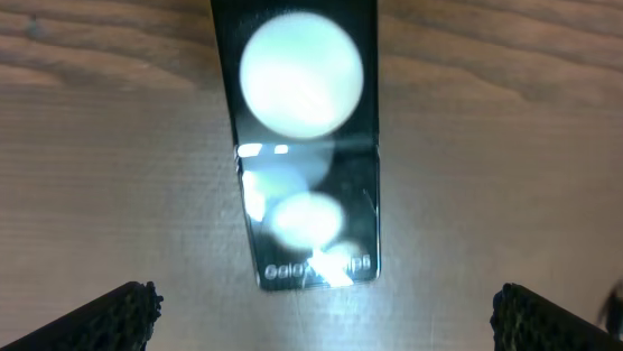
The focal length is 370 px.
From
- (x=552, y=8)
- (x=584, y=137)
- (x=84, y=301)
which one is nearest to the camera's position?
(x=552, y=8)

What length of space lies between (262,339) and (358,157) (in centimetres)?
13.2

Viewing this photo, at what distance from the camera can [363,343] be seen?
234mm

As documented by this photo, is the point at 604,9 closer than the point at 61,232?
Yes

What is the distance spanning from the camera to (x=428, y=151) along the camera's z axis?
0.189m

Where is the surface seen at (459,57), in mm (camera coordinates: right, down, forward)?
(72, -57, 173)

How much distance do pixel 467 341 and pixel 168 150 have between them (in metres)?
0.222

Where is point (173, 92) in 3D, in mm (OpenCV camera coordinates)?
(-65, -39, 172)

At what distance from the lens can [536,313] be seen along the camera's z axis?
0.262 feet

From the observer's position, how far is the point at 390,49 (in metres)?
0.170

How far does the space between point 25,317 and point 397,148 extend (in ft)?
0.758

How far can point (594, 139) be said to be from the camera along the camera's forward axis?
0.626 ft

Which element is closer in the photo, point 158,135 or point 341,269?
point 158,135

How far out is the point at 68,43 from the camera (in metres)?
0.163

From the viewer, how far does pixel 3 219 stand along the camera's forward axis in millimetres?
191

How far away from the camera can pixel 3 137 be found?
6.93 inches

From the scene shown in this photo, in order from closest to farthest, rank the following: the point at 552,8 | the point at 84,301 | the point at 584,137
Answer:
the point at 552,8, the point at 584,137, the point at 84,301

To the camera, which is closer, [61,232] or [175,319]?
[61,232]

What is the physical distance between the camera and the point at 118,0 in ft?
0.516

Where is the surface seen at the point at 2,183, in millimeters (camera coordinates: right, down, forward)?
(-152, 4, 184)

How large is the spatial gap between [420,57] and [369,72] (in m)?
0.028

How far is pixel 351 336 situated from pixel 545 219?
5.44 inches

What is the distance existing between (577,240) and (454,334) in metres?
0.097
